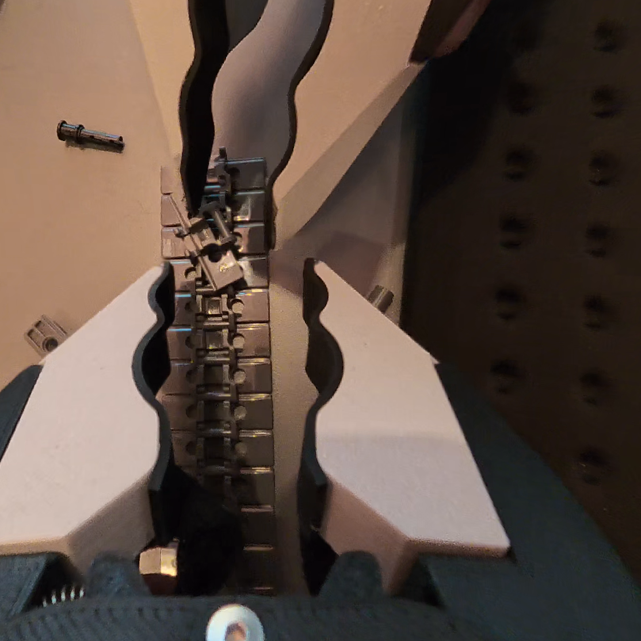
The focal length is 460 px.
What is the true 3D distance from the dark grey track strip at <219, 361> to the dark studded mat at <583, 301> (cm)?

11.1 centimeters

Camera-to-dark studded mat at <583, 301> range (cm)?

14.9 centimeters

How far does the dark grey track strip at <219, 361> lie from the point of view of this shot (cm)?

15.5 centimeters

